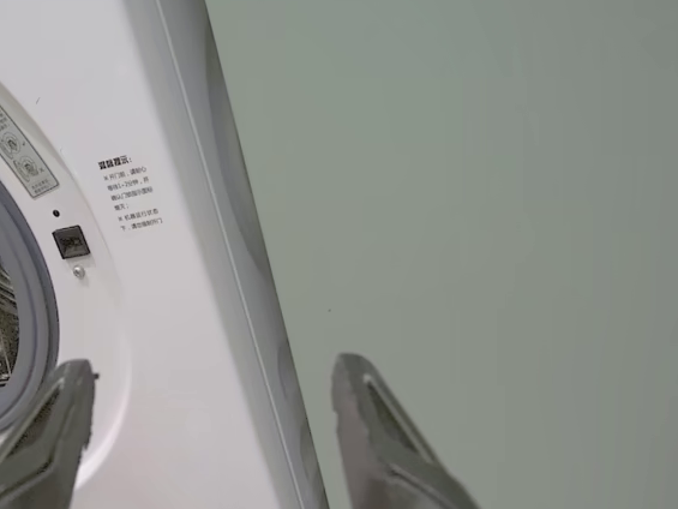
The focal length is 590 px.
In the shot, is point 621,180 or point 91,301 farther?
point 91,301

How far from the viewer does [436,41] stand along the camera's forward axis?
0.319 metres

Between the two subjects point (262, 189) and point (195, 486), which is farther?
point (195, 486)

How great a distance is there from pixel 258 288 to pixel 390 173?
0.390 ft

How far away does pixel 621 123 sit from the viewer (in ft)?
1.106

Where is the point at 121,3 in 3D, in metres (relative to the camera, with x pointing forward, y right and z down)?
(0.304, -0.116, -0.136)

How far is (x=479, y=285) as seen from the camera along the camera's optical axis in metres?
0.378

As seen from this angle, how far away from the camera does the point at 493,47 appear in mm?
320

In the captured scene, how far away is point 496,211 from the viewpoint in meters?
0.357

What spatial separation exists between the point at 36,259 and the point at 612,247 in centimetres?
36.9

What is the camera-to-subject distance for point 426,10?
1.024ft

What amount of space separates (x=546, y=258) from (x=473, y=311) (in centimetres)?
5.1

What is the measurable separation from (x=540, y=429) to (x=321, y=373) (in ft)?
0.489

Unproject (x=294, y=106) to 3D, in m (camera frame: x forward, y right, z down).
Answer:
(0.331, -0.025, -0.082)

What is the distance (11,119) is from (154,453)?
0.901 ft

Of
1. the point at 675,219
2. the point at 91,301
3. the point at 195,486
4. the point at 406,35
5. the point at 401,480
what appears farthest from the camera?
the point at 195,486

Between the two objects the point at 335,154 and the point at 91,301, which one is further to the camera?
the point at 91,301

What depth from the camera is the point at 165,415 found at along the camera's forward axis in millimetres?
427

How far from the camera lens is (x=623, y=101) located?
333 mm

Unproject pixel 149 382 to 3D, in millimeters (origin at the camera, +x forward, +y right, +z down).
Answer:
(414, -139, 96)

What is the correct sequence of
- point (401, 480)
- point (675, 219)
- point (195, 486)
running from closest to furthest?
point (401, 480) → point (675, 219) → point (195, 486)

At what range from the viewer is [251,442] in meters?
0.434

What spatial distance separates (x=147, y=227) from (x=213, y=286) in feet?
0.190
